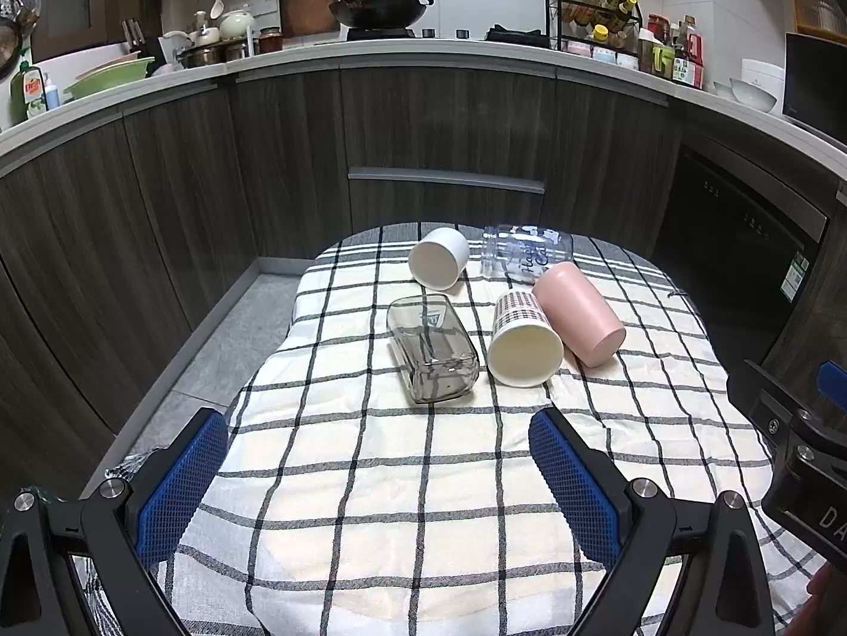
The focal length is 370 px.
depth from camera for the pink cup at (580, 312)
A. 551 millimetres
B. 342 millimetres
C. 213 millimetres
B. 342 millimetres
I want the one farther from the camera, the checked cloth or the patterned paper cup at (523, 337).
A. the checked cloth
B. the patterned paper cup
B. the patterned paper cup
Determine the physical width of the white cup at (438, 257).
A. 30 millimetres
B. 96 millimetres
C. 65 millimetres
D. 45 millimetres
C. 65 millimetres
